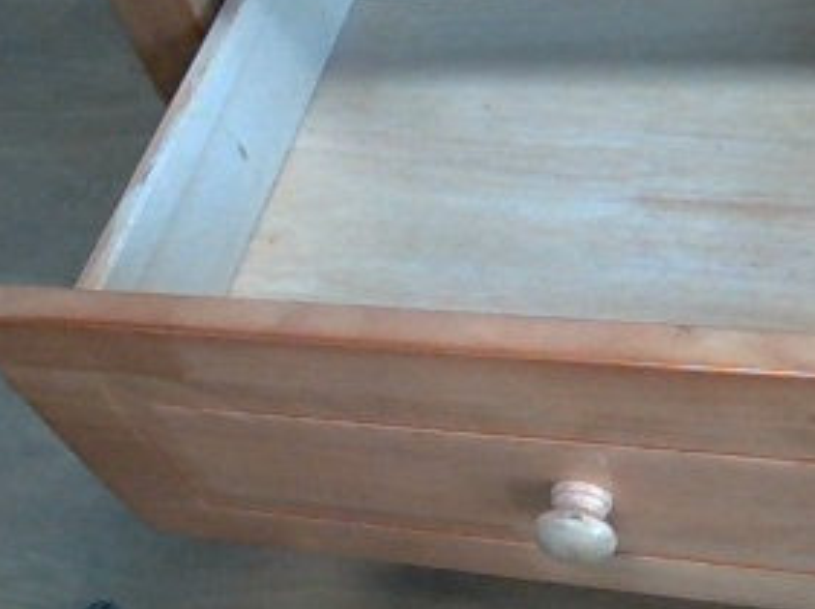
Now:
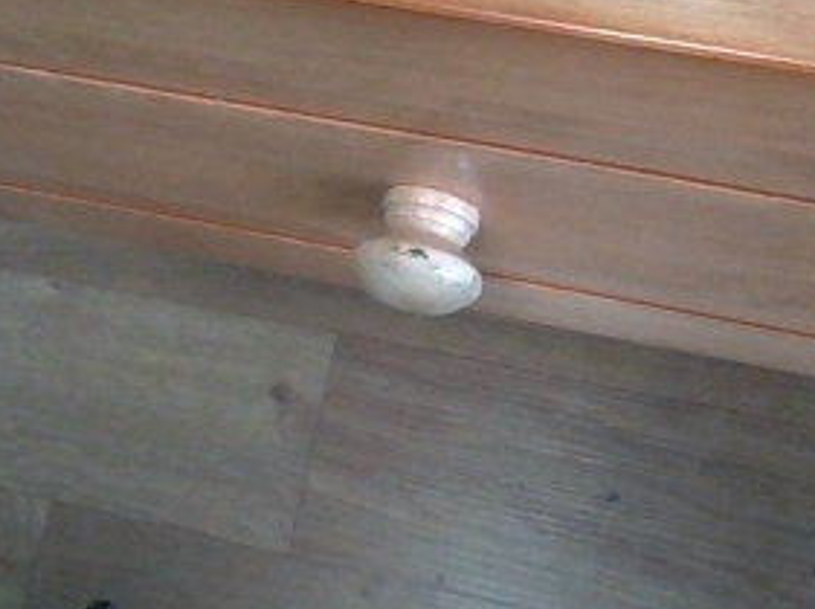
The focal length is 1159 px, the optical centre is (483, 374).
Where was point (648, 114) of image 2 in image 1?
[704, 413]
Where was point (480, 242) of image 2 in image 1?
[613, 517]
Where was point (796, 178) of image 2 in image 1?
[795, 446]
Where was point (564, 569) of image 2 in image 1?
out of view
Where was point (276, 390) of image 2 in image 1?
out of view
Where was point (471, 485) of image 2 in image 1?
out of view
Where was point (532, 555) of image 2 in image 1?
out of view
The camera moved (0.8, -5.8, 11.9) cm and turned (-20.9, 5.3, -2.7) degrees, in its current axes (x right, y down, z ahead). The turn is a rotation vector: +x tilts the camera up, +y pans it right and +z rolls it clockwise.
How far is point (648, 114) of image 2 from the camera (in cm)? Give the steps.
In image 1: (704, 413)
Lens distortion: small
With the camera's turn undone = (704, 413) rotated by (20.9, -5.3, 2.7) degrees = (611, -14)
Disparity in y = -14 - 114 = -128 px
Pixels from centre = -14 - 374 = -388 px
Depth = (focal length × move down - pixels from centre × move ahead) / disparity = (1159 × (-5.8) - (-388) × 11.9) / (-128) = (-6722.2 - (-4617.2)) / (-128) = -2105 / (-128) = 16.4 cm
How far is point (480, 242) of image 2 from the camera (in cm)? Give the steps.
In image 1: (613, 517)
Lens distortion: small
With the camera's turn undone = (613, 517) rotated by (20.9, -5.3, 2.7) degrees = (509, 92)
Disparity in y = 92 - 242 = -150 px
Pixels from centre = 92 - 374 = -282 px
Depth = (focal length × move down - pixels from centre × move ahead) / disparity = (1159 × (-5.8) - (-282) × 11.9) / (-150) = (-6722.2 - (-3355.8)) / (-150) = -3366.4 / (-150) = 22.4 cm
